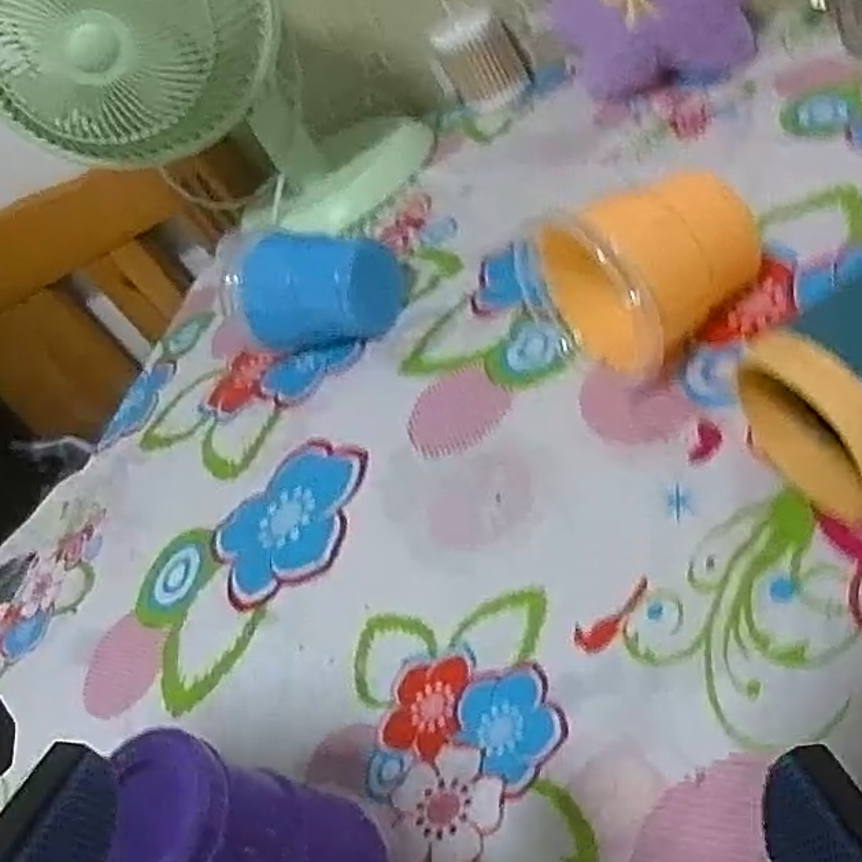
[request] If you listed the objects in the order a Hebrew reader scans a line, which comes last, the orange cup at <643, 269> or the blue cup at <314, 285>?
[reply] the blue cup
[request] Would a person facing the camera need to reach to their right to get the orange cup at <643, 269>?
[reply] no
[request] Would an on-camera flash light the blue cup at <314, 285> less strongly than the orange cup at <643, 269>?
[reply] yes
